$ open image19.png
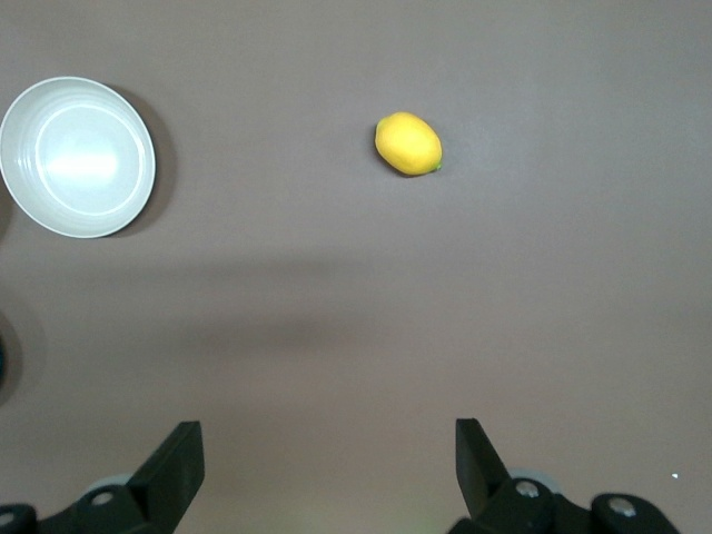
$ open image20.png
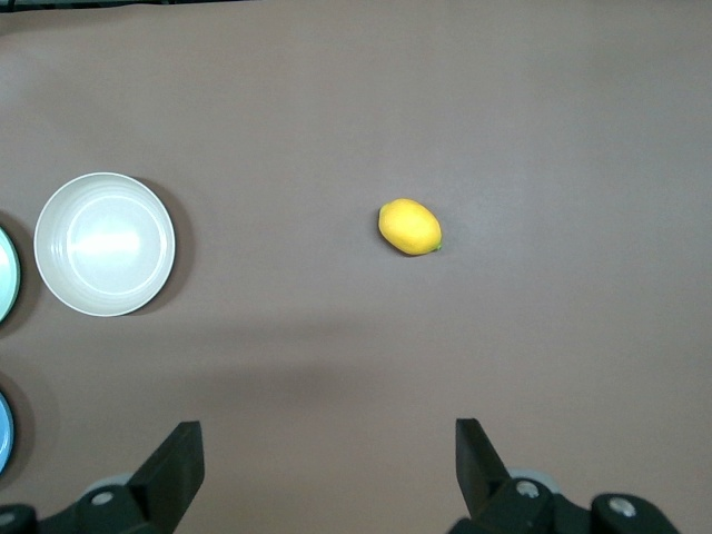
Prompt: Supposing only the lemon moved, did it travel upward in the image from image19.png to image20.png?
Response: no

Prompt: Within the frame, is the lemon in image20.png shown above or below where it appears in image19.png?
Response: below

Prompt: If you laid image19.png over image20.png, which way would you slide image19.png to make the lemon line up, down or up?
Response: down

